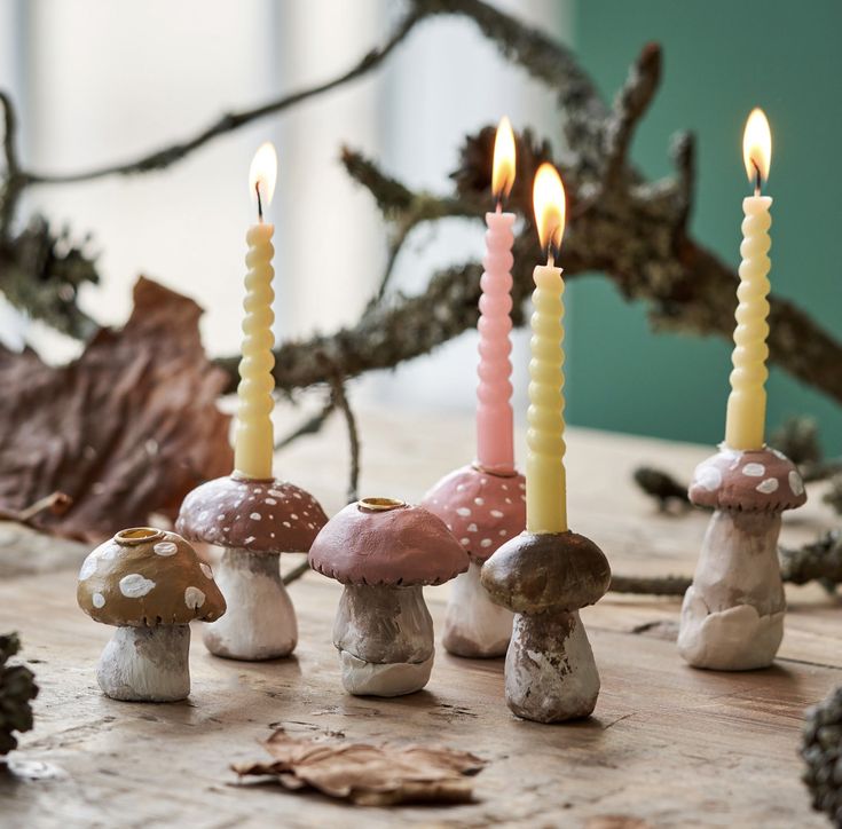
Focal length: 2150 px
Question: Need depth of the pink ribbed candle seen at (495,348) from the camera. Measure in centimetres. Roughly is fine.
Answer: It's roughly 80 cm from the lens.

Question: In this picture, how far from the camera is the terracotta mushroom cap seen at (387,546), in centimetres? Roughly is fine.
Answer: About 72 cm from the camera.

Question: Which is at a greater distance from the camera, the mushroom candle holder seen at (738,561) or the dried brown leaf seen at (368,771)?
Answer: Farther: the mushroom candle holder

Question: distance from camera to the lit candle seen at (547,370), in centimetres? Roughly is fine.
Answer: Roughly 71 cm.

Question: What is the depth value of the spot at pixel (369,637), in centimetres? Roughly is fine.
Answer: About 75 cm.

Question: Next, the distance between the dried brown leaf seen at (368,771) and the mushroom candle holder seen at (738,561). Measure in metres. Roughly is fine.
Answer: Estimated: 0.19 m.

